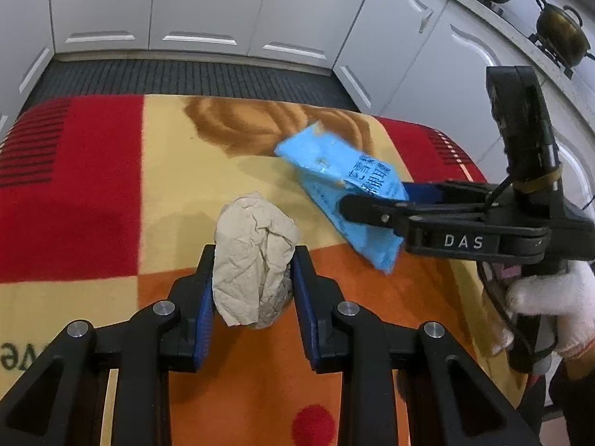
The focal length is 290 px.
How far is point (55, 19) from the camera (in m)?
0.857
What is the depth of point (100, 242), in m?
0.161
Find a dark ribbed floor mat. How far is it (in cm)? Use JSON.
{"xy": [189, 79], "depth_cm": 114.5}
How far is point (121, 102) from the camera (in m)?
0.237
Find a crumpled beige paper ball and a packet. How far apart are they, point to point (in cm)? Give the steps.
Crumpled beige paper ball: at (254, 255), depth ~ 10.1 cm
Packet: at (334, 170), depth ~ 19.0 cm
Offset in the image plane ~ 6.4 cm
Depth offset = 19.0 - 10.1 = 8.9 cm
Straight-line distance = sqrt(offset in the image plane**2 + depth offset**2) = sqrt(6.4**2 + 8.9**2) = 11.0 cm
